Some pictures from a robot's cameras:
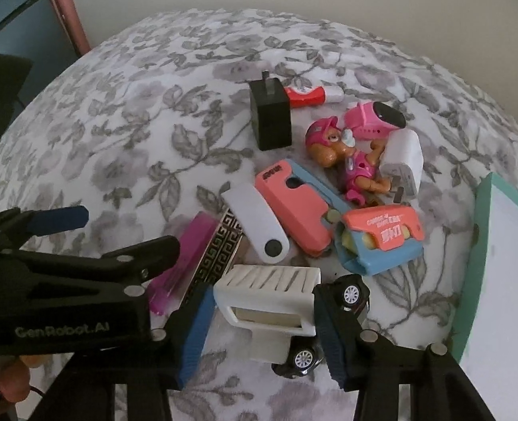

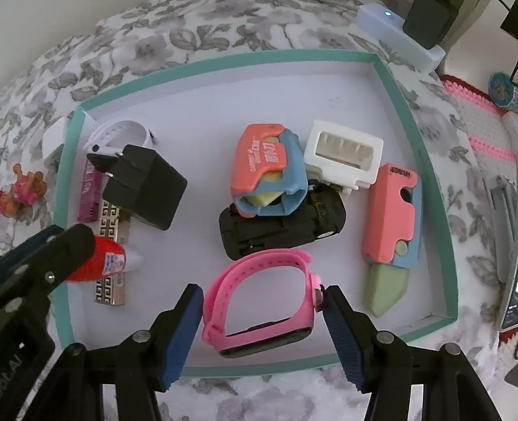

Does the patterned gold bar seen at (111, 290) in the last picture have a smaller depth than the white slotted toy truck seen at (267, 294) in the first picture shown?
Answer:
no
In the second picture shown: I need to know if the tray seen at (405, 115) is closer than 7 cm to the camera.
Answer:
no
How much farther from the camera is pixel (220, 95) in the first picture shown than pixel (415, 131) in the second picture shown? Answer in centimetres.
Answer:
10.4
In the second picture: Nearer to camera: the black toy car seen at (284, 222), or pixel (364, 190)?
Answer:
black toy car seen at (284, 222)
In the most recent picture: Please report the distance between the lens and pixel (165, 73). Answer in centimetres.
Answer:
18.4
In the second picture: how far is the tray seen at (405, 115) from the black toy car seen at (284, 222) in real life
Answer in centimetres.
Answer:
13.8
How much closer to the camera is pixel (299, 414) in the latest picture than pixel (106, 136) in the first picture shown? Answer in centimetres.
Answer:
12.0
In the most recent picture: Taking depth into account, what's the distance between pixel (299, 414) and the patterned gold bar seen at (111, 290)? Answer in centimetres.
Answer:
16.6
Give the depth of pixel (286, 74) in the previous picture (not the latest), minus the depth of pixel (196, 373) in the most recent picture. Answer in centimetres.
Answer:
15.1
